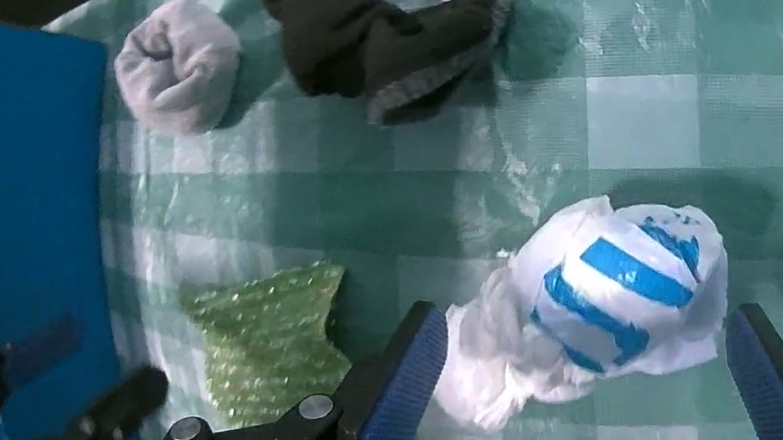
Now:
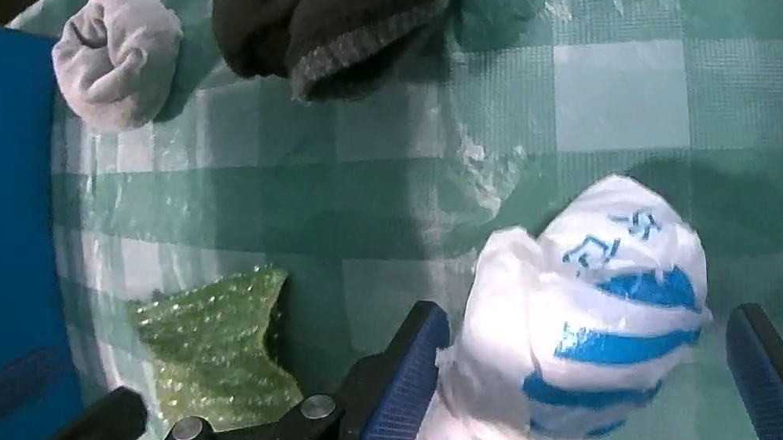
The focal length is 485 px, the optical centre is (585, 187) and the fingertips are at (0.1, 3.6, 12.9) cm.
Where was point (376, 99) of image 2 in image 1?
[434, 120]
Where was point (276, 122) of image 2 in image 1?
[336, 133]
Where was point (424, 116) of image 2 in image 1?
[473, 135]
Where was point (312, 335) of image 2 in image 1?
[367, 322]
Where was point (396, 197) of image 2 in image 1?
[447, 204]
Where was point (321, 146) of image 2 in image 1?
[378, 157]
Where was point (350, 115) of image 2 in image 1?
[406, 131]
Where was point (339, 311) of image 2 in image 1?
[393, 302]
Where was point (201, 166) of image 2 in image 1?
[261, 171]
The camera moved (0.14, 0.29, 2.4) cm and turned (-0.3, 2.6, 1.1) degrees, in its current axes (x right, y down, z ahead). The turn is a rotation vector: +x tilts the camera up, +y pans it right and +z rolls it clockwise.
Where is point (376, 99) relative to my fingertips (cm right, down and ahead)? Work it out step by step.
Same point in image 1: (434, 120)
Lens distortion: too large to triangulate
Depth by eye ≈ 13.5 cm
Right of the camera ≈ -6.3 cm
Down from the camera ≈ -2.6 cm
From the fingertips = (right, down, depth) - fingertips = (-6.3, -2.6, 13.5) - (0.1, 3.6, 12.9) = (-6.4, -6.2, 0.6) cm
Between the fingers? no
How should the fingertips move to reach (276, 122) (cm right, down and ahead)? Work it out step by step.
Same point in image 1: (336, 133)
Lens distortion: too large to triangulate
Depth by eye ≈ 13.8 cm
Right of the camera ≈ -10.4 cm
Down from the camera ≈ -2.2 cm
From the fingertips = (right, down, depth) - fingertips = (-10.4, -2.2, 13.8) - (0.1, 3.6, 12.9) = (-10.5, -5.8, 0.9) cm
Between the fingers? no
